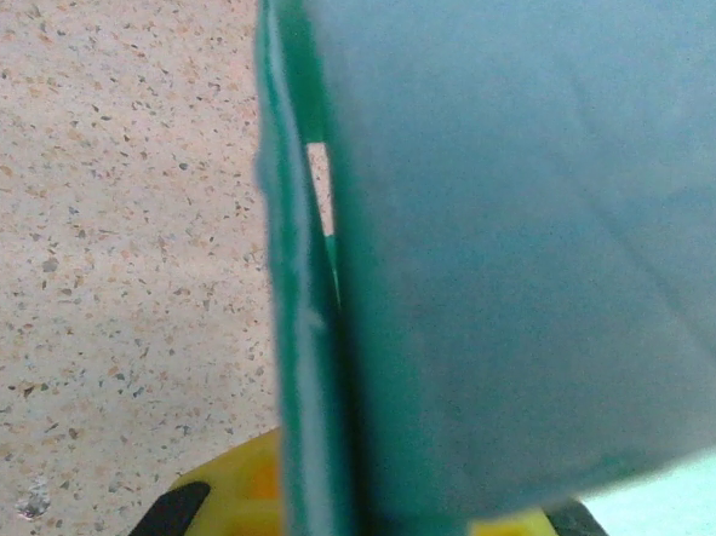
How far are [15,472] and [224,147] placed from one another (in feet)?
0.455

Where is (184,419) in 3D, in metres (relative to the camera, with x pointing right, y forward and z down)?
(-0.063, 0.173, 0.055)

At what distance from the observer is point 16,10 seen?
0.162 meters

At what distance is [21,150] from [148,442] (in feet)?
0.349

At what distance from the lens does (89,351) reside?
0.157 m

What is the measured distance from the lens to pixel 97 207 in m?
0.167

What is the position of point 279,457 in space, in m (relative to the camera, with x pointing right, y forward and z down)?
(-0.012, 0.071, 0.029)

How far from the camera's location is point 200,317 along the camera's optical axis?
0.185 metres

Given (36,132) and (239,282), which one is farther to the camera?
(239,282)

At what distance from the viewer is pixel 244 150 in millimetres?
213

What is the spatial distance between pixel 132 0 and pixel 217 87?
0.045 m

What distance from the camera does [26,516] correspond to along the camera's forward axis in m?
0.138

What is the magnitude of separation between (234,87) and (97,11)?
59mm

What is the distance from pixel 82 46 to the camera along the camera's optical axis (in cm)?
17.4

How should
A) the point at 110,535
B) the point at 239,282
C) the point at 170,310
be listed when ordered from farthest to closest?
the point at 239,282 > the point at 170,310 > the point at 110,535

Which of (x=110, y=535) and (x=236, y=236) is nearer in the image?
(x=110, y=535)

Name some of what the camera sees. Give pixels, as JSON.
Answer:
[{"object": "card", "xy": [486, 253]}]

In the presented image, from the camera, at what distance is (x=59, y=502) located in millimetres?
144
